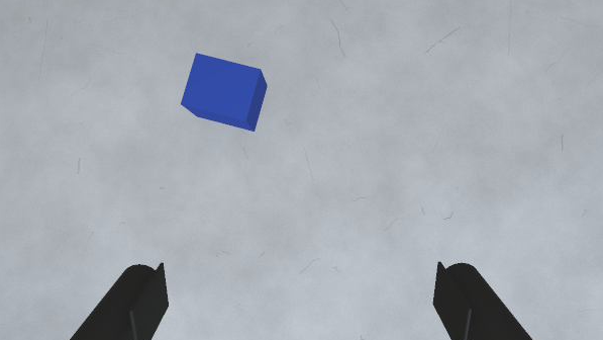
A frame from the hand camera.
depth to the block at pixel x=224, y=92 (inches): 8
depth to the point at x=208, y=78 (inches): 8
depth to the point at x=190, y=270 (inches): 9
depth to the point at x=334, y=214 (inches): 9
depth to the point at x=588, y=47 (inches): 9
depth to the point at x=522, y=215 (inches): 9
